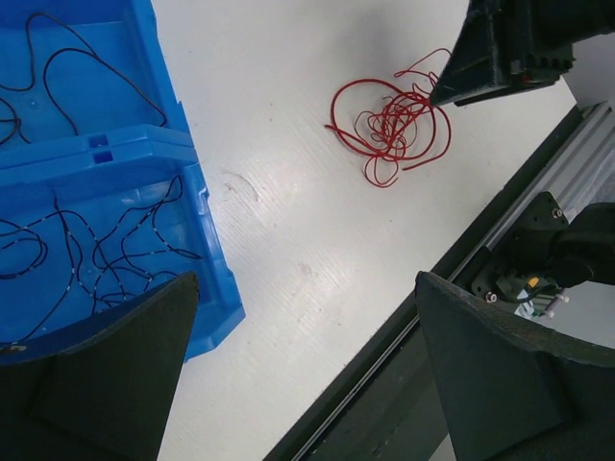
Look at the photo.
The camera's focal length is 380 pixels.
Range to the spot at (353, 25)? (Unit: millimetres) 434mm.
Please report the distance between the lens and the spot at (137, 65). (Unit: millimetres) 348mm.
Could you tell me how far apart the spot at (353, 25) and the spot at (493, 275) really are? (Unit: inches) 14.1in.
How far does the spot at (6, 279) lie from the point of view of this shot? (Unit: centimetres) 31.0cm.
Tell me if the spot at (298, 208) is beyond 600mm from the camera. No.
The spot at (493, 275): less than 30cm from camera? No.
